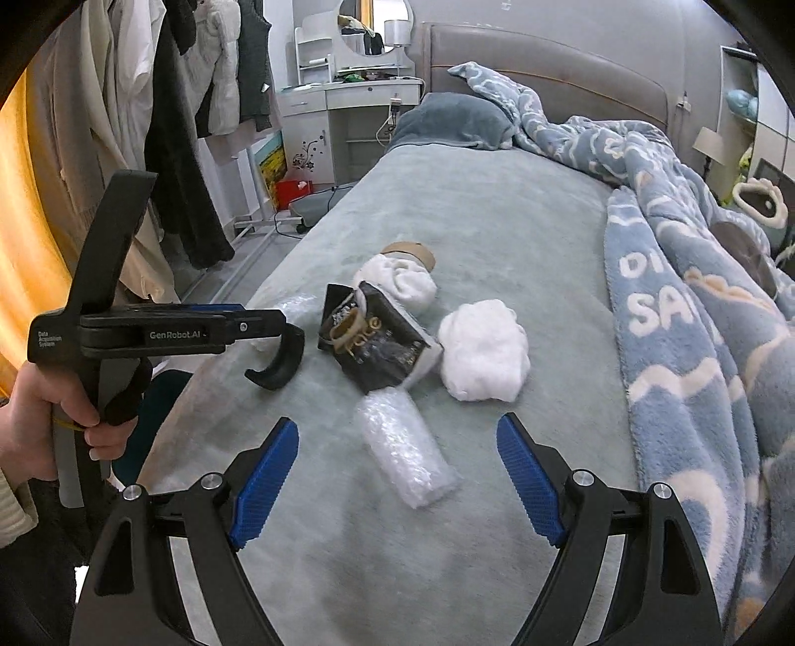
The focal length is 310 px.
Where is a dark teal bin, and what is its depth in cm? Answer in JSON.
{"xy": [159, 398], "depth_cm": 40.8}
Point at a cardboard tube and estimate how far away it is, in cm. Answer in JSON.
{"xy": [410, 251], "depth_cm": 25.3}
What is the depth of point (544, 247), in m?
0.33
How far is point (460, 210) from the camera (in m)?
0.40
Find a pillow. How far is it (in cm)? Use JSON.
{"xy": [447, 120], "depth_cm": 79.4}
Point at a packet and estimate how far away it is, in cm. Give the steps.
Position in the image: (375, 343)
Opposite edges: (340, 366), (401, 306)
Span in pixels = sqrt((401 - 340)^2 + (366 - 306)^2) = 86 px
Physical span ≈ 5.5 cm
Depth = focal length * physical span / span in pixels = 310 * 5.5 / 86 = 19.8 cm
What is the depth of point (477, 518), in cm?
13.9
